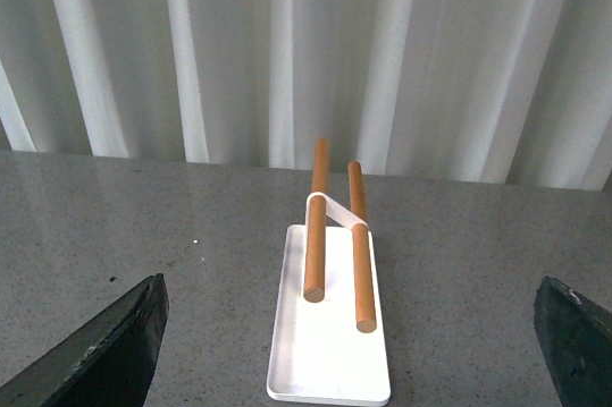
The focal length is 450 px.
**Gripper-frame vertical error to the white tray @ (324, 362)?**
10.7 inches down

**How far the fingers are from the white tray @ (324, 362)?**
13.5 inches

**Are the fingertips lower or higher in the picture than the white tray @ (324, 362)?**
higher

